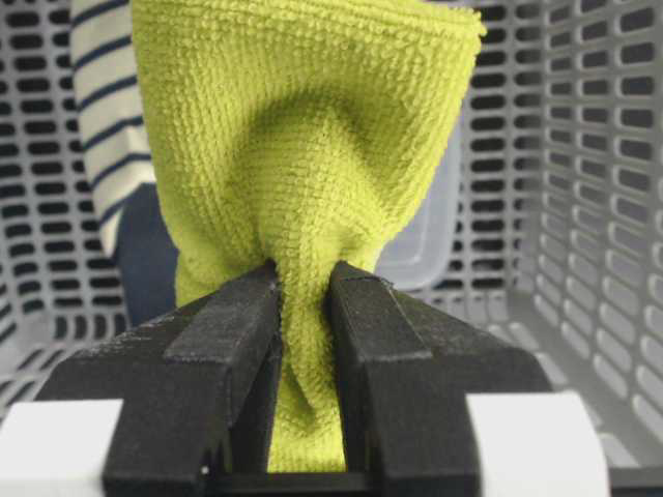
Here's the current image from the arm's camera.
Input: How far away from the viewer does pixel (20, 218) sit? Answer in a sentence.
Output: Pixel (20, 218) lies at roughly 0.430 m from the camera.
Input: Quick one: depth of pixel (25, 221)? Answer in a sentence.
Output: Measured from the camera, pixel (25, 221) is 0.431 m away.
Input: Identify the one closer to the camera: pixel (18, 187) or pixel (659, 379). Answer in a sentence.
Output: Checking pixel (18, 187) against pixel (659, 379), the one with less depth is pixel (659, 379).
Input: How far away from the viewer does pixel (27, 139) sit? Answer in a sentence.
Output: The distance from the camera to pixel (27, 139) is 0.419 m.
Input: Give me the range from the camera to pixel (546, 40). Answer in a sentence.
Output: The camera depth at pixel (546, 40) is 0.393 m.
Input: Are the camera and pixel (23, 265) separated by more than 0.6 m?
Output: No.
